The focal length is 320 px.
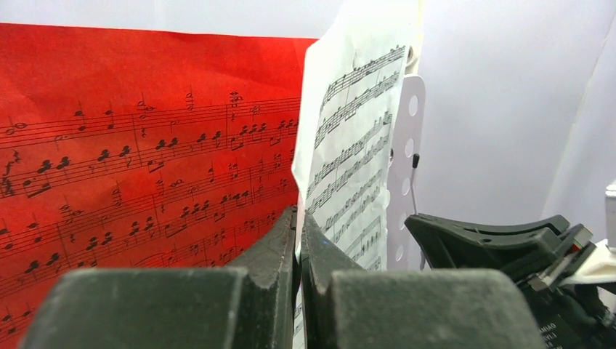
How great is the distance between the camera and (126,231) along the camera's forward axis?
12.8 cm

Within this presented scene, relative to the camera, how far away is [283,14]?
536 millimetres

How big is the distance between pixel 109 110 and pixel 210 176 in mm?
50

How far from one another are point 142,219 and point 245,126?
0.061 m

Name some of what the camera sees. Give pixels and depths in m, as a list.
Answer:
- white page [349, 167]: 0.146 m
- red page [145, 161]: 0.125 m

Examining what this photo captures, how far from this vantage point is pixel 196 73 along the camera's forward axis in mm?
127

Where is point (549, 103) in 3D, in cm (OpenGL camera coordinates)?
(50.8, 15.2, -63.7)

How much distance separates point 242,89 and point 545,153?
771 mm

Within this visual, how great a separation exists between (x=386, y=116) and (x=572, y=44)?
2.246ft

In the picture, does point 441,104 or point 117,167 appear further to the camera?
point 441,104

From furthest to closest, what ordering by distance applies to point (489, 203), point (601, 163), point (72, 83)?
1. point (489, 203)
2. point (601, 163)
3. point (72, 83)

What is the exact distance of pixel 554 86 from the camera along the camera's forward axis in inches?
24.60

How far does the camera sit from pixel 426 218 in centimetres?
29.7

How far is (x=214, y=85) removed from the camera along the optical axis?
0.133m

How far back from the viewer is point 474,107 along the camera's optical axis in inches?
24.66

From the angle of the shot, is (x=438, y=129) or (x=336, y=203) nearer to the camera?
(x=336, y=203)

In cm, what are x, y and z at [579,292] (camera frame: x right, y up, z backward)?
(18.9, -7.8, -21.1)

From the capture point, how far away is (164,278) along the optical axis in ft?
0.108
